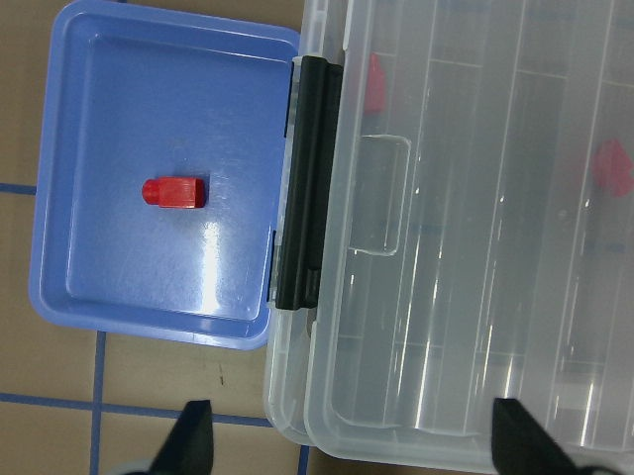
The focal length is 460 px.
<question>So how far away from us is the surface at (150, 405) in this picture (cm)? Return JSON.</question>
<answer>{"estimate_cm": 51}</answer>
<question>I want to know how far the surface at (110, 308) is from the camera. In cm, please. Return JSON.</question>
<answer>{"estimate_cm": 50}</answer>
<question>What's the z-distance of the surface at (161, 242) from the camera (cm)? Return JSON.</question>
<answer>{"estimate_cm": 50}</answer>
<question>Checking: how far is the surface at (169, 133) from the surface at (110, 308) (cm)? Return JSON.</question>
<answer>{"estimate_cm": 20}</answer>
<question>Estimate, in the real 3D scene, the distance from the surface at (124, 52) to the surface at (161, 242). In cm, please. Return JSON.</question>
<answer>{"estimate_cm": 20}</answer>
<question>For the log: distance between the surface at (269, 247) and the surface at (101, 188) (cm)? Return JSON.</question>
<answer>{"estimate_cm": 20}</answer>
